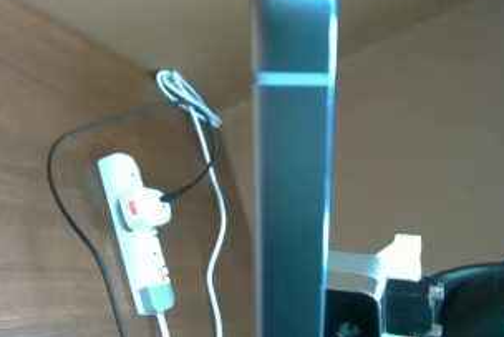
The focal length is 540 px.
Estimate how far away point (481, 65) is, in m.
0.94
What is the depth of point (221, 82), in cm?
100.6
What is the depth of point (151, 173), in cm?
78.7
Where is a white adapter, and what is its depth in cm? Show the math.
Pixel: (140, 210)
Endpoints: (126, 155), (165, 310)
Span in pixels = √((165 − 126)² + (310 − 155)²) = 160 px
True span ≈ 20.0 cm
Depth = focal length × true span / span in pixels = 540 × 20.0 / 160 = 67.5 cm
